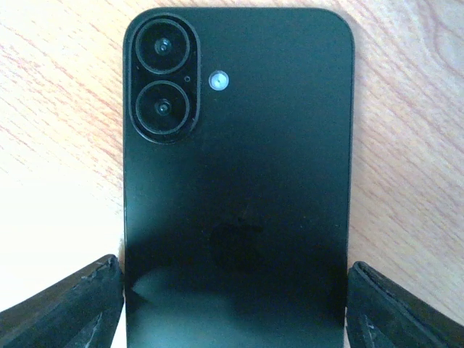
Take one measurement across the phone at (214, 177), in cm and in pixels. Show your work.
True span ~ 7.1 cm
Endpoints: (124, 177), (349, 177)
Span in pixels = 349 - 124 = 225 px
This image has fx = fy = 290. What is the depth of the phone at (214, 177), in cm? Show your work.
Distance = focal length * true span / span in pixels = 290 * 7.1 / 225 = 9.2 cm
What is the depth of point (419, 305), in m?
0.064
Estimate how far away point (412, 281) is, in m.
0.097
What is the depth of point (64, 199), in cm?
9.5
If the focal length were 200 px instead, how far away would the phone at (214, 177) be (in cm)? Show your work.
Distance = focal length * true span / span in pixels = 200 * 7.1 / 225 = 6.3 cm
